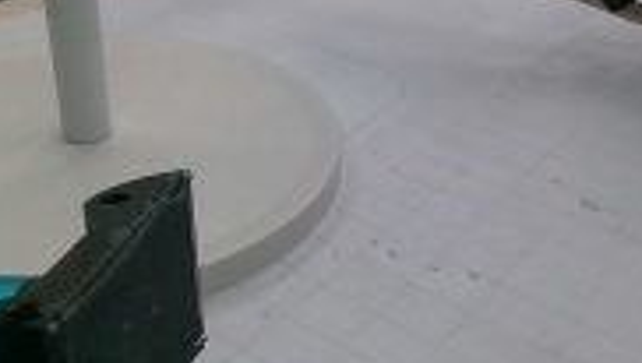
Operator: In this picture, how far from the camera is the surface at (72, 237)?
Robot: about 26.0 centimeters
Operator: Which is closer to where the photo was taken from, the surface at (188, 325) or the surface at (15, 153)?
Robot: the surface at (188, 325)
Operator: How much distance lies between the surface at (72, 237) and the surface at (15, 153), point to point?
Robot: about 6.6 centimeters
